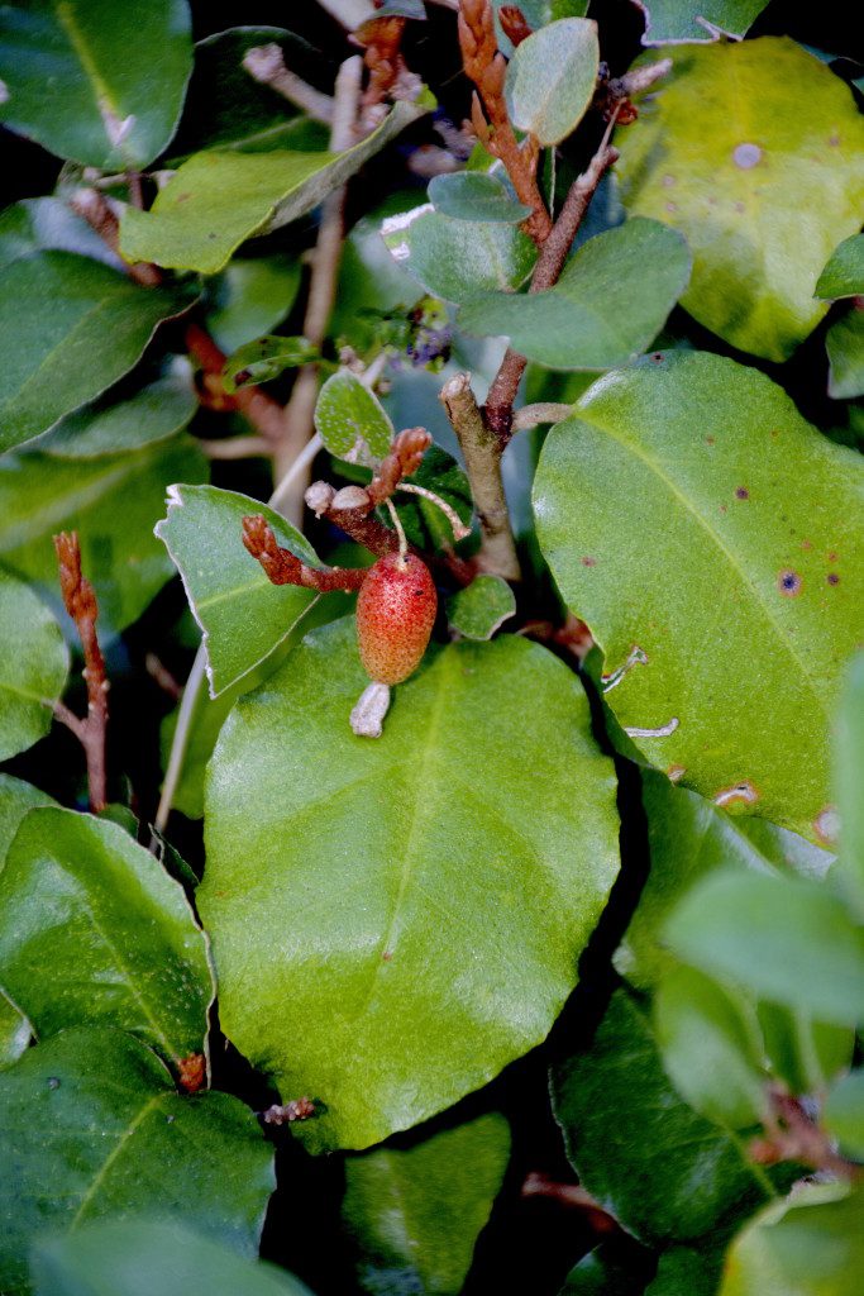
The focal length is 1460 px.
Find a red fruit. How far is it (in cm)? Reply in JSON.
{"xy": [395, 616], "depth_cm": 17.1}
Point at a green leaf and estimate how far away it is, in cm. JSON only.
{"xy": [402, 876], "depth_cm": 17.6}
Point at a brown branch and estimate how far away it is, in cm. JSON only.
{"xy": [94, 666], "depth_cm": 19.9}
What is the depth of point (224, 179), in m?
0.191
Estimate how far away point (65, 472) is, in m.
0.210
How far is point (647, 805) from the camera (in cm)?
19.8
